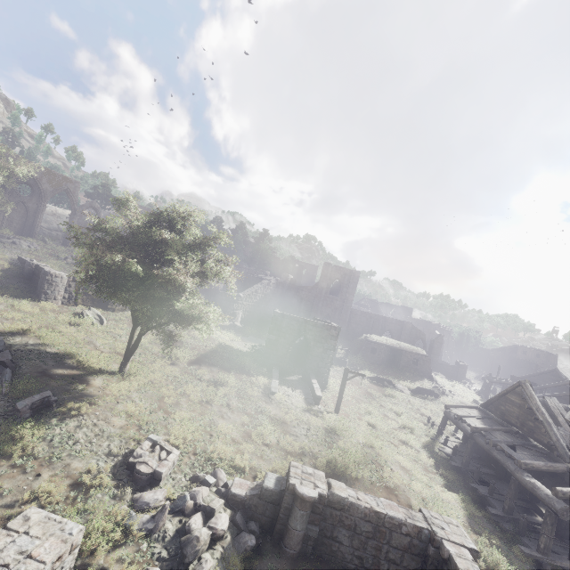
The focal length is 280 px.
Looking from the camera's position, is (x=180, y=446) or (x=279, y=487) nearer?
(x=279, y=487)

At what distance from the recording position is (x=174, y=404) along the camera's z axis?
14.8 meters

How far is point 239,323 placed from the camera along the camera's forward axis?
37500mm

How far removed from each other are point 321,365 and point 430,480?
10751mm

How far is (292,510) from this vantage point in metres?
9.05

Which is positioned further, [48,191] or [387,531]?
[48,191]

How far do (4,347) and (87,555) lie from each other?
11696 millimetres

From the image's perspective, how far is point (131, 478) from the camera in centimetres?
950

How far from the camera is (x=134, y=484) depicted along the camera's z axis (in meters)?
9.32

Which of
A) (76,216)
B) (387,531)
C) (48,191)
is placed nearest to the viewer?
(387,531)

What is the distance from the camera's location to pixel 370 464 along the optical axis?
14.4 meters

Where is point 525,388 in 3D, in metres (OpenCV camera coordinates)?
(15.44, 6.67, 18.33)

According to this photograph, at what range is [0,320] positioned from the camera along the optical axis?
54.6 ft

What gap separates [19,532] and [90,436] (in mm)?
5578

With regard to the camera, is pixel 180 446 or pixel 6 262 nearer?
pixel 180 446

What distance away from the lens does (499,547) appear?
39.2 feet

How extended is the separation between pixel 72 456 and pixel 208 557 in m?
5.63

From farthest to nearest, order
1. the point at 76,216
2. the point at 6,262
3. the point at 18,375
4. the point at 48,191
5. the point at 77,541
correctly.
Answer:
the point at 76,216, the point at 48,191, the point at 6,262, the point at 18,375, the point at 77,541

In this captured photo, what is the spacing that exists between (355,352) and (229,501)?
30.7 m

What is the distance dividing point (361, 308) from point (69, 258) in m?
62.0

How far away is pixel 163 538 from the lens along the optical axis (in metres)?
7.92

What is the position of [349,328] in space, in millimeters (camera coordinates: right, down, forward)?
(10302, 6891, 45469)

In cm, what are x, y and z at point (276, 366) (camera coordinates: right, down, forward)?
(-72, 697, 2436)
